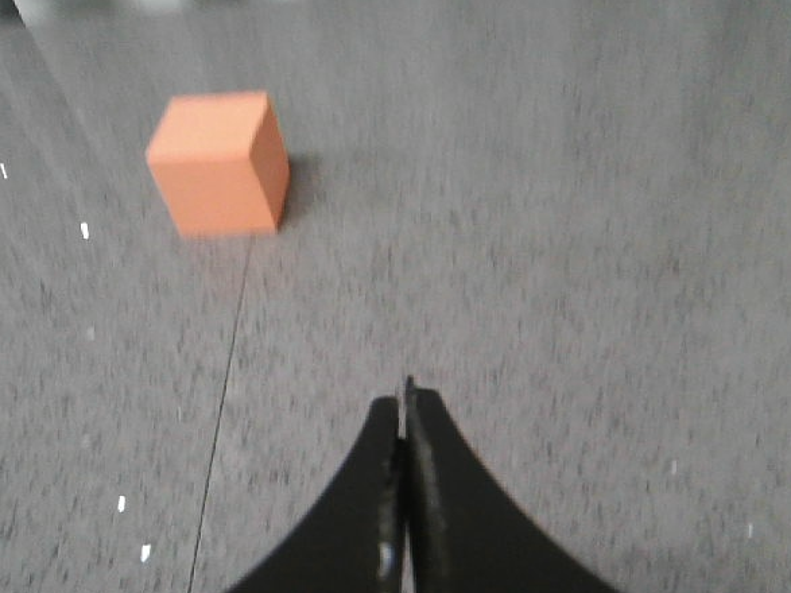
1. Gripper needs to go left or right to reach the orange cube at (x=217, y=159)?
left
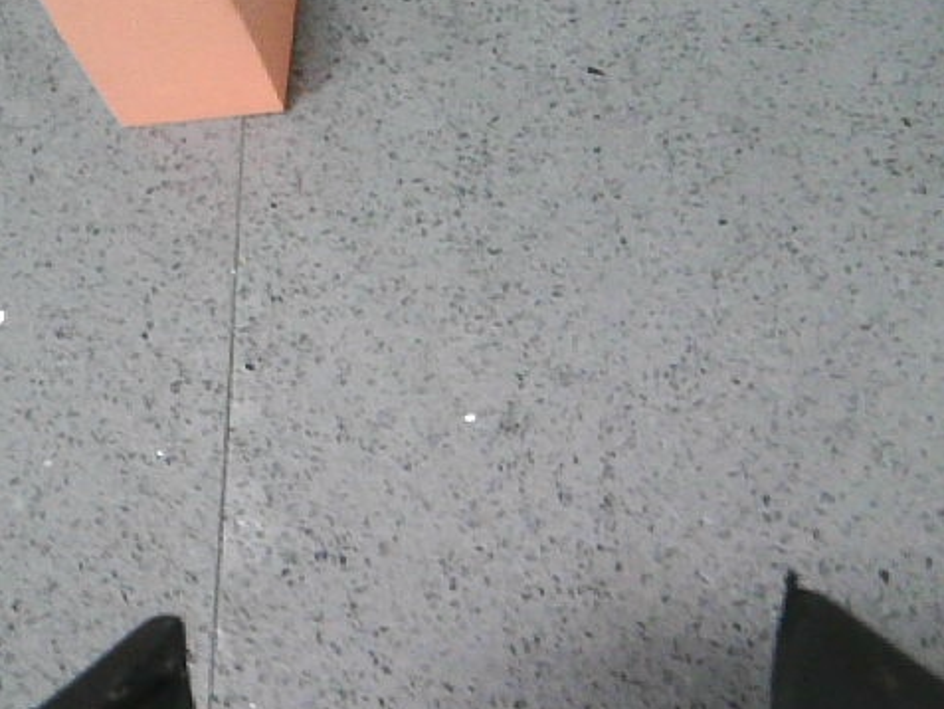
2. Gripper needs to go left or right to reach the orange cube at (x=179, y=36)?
left
